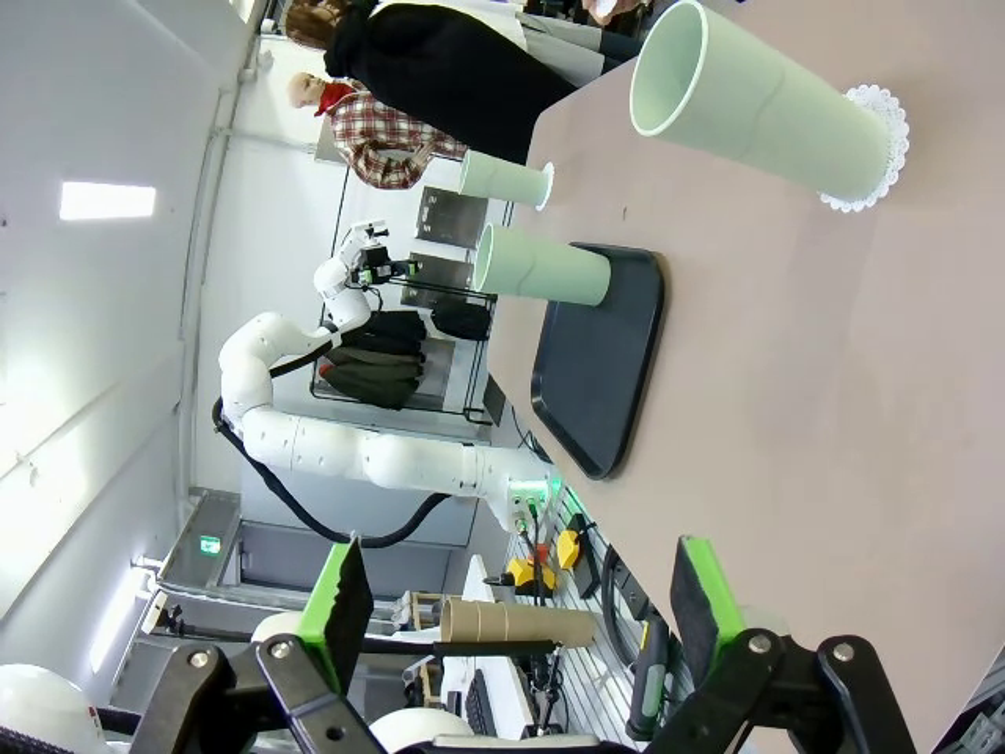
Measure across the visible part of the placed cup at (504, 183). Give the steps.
Actual size ≈ 7.1 cm
Opposite edges: (502, 200), (509, 162)
Size in pixels = √((509 − 502)² + (200 − 162)²) = 39 px
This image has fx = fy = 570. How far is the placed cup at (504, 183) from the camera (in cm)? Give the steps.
Distance = focal length × actual size ÷ size in pixels = 570 × 7.1 ÷ 39 = 103.8 cm
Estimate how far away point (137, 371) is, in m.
3.198
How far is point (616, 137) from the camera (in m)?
0.732
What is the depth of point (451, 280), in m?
4.576
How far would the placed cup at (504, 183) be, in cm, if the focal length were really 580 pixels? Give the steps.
Distance = focal length × actual size ÷ size in pixels = 580 × 7.1 ÷ 39 = 105.6 cm
